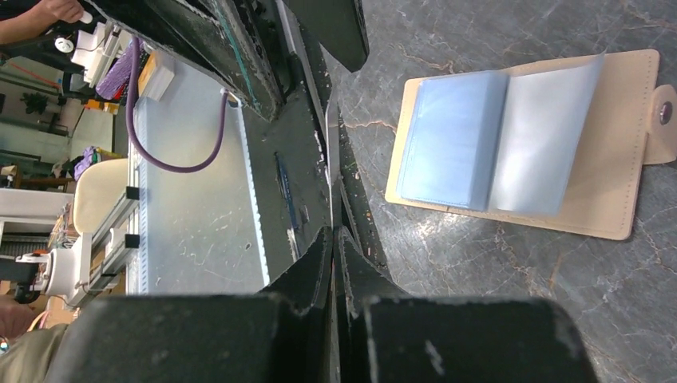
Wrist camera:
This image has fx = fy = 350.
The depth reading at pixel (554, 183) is 7.2 in.
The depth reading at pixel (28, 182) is 178.3 in.
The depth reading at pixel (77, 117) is 217.1 in.
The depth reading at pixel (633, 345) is 6.8 in.
